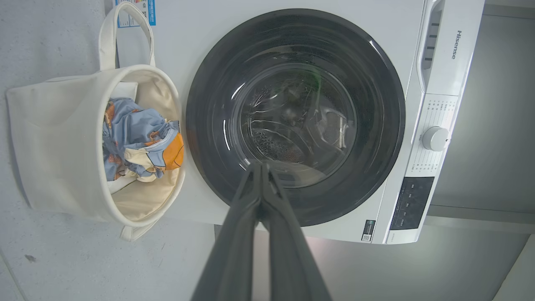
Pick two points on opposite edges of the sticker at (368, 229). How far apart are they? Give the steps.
True size ~ 6.3 cm
Edges: (365, 241), (371, 220)
Size in the image = sqrt((371 - 365)**2 + (241 - 220)**2) = 22 px
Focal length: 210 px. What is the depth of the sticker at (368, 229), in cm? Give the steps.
Distance from the camera = focal length * true size / size in the image = 210 * 6.3 / 22 = 60.1 cm
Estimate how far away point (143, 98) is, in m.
0.446
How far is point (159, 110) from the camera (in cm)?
46.0
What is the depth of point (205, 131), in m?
0.491
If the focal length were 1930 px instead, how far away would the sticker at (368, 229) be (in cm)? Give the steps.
Distance from the camera = focal length * true size / size in the image = 1930 * 6.3 / 22 = 552.7 cm
